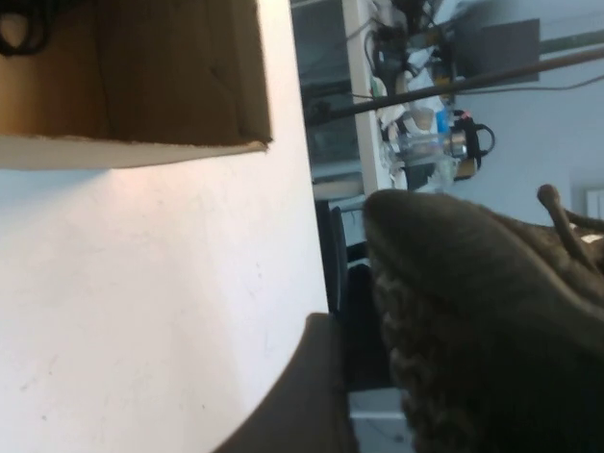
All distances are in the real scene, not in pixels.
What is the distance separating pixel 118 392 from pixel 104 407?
0.017 m

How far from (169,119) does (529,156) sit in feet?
7.398

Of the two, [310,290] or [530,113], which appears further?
[530,113]

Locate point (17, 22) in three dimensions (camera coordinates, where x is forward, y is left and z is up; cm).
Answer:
(34.6, 16.6, 11.9)

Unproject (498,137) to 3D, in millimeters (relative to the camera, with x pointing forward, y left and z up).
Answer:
(2438, -813, 370)

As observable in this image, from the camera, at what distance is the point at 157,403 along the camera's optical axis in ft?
1.478

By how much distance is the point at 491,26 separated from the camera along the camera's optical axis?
1921mm

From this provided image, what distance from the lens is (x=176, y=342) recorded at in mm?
483

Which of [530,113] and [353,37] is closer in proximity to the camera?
[353,37]

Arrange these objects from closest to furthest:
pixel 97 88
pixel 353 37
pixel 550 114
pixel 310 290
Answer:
1. pixel 97 88
2. pixel 310 290
3. pixel 353 37
4. pixel 550 114

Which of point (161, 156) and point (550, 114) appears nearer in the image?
point (161, 156)

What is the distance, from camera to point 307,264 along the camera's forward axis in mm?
787

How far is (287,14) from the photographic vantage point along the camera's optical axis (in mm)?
806

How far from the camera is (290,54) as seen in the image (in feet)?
2.649

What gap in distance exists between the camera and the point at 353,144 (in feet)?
7.991

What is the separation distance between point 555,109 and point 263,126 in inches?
88.71

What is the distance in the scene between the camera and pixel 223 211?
0.581 m

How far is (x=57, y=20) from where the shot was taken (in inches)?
14.97

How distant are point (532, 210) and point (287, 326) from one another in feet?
6.499

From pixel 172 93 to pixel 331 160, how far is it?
2.110 m

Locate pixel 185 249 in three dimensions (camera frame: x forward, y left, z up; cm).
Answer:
(50.8, 10.2, -2.0)

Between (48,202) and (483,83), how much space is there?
2.707 feet

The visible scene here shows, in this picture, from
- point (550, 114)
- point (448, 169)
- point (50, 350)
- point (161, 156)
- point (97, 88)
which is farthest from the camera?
point (550, 114)
